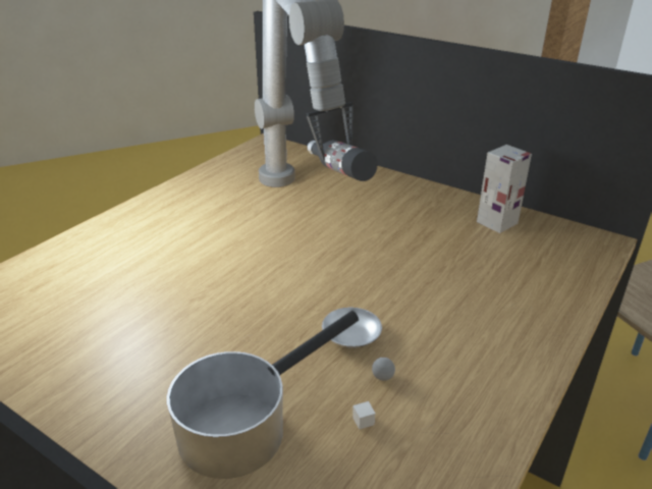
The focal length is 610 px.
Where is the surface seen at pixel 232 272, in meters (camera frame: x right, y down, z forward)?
(-0.203, 0.061, 1.336)

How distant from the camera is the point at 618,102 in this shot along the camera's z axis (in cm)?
134.5

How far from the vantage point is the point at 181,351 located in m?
1.122

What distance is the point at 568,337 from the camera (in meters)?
1.159

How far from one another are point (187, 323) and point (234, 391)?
0.222 meters

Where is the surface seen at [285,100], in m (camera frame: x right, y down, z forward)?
(-0.104, -0.373, 1.586)

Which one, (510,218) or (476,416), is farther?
(510,218)

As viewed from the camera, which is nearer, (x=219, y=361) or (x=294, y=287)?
(x=219, y=361)

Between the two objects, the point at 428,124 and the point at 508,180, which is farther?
the point at 428,124

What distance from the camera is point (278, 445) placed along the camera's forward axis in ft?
3.077

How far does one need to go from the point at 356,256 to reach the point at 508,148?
444 millimetres

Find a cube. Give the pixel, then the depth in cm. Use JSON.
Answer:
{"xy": [364, 415], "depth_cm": 96.3}

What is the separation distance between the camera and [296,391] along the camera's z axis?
1.040 meters

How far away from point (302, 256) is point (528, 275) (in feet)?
1.636

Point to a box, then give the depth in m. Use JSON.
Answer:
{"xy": [503, 187], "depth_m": 1.421}

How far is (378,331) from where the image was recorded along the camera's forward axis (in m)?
1.140

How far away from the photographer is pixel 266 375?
0.979 metres

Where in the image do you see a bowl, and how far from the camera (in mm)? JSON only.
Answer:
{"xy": [357, 332], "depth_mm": 1163}

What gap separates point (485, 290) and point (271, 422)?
0.596 meters

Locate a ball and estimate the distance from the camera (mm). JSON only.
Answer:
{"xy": [383, 369], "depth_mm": 1039}

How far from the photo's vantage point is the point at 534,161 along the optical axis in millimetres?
1516
